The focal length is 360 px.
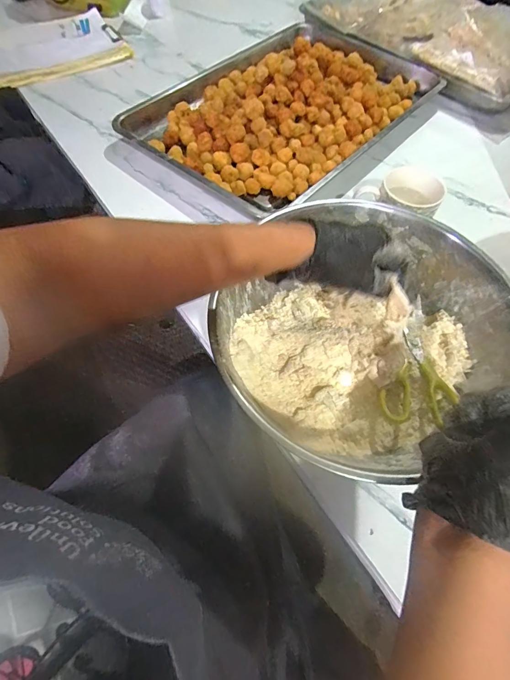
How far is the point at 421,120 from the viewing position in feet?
2.47

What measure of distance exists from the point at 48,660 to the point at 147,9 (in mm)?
1370

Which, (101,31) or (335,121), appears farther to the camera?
(101,31)

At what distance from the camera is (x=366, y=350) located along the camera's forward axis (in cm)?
38.1

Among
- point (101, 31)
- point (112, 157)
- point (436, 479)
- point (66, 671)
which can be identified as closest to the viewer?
point (66, 671)

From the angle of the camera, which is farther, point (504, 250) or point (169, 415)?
point (504, 250)

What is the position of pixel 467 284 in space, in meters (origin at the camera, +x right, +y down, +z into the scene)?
(0.247, -0.065, 0.415)

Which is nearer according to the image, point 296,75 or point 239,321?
point 239,321

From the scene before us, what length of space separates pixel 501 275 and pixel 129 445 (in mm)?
473

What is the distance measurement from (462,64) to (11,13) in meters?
1.26

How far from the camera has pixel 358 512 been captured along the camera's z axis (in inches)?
14.58

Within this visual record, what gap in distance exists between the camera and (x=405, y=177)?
0.54m

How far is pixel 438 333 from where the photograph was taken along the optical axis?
0.42m

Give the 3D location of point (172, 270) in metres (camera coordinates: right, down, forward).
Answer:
(-0.062, -0.053, 0.270)

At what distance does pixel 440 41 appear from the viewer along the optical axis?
30.39 inches

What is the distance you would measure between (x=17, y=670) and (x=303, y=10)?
1.29 metres

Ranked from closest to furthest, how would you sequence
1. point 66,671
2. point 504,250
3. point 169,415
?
point 66,671 → point 169,415 → point 504,250

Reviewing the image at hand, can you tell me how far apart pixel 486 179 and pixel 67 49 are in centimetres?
102.6

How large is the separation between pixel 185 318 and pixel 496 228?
0.54m

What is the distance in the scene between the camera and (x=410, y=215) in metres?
0.43

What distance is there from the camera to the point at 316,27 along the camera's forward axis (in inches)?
34.72

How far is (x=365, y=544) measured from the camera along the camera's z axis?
0.36 m

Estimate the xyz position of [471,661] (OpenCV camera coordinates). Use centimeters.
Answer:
(9.9, 14.8, 16.4)
